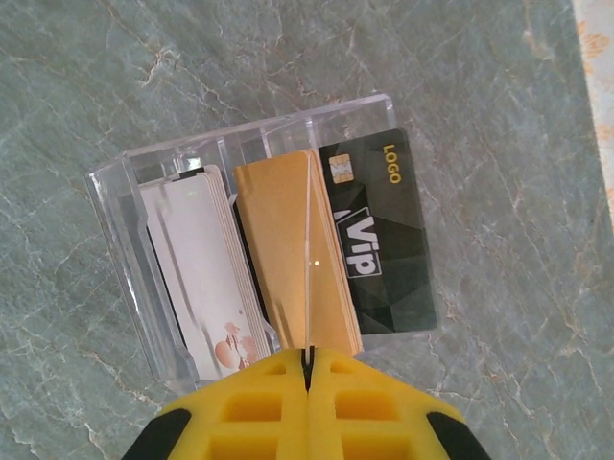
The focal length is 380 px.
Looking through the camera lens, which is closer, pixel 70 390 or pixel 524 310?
pixel 70 390

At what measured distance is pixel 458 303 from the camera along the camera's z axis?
254mm

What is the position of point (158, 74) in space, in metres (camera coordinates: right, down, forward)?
(-0.066, -0.072, 0.172)

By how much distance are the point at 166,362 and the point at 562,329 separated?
29.9 cm

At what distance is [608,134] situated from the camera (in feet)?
1.002

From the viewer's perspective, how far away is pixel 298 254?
144mm

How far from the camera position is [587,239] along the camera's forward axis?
304mm

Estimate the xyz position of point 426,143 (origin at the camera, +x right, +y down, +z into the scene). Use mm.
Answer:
(77, -54, 234)

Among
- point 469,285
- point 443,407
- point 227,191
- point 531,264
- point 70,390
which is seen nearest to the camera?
point 443,407

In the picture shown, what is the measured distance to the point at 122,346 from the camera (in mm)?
174

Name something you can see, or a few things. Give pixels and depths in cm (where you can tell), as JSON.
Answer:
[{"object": "thin credit card", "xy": [308, 278], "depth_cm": 14.4}, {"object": "clear tray", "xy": [123, 218]}]

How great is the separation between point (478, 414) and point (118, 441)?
23.5cm

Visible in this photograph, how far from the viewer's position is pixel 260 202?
144 millimetres

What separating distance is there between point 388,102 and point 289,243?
0.124 m

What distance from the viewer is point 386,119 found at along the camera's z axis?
22.0 centimetres

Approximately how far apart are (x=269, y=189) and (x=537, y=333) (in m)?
0.260

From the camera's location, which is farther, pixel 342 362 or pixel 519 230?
pixel 519 230

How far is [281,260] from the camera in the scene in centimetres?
14.5
